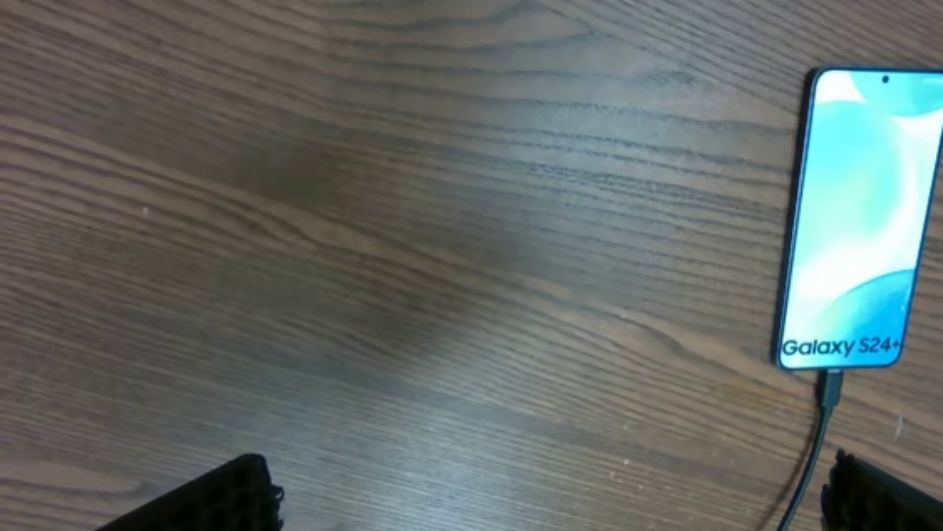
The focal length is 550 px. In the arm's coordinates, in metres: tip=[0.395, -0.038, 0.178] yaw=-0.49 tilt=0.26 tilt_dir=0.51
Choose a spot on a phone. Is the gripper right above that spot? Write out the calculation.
Phone: pixel (876, 116)
Where the gripper would land: (483, 276)
Gap right in the image ~ 0.197 m
Gap up in the image ~ 0.080 m
Image right, in the arm's axes = (cos(yaw), sin(yaw)) = (cos(-0.49), sin(-0.49)) = (0.882, -0.471)
Image up, in the arm's axes = (-sin(yaw), cos(yaw)) = (0.471, 0.882)
Move = gap right * image right + gap up * image up = 0.197 * (0.882, -0.471) + 0.080 * (0.471, 0.882) = (0.211, -0.022) m
Target = tip + move = (0.395, -0.038) + (0.211, -0.022) = (0.606, -0.060) m
Distance to move = sqrt(0.211**2 + (-0.022)**2) = 0.212 m
Lined up (within 0.02 m)? 0.212 >= 0.02, so no
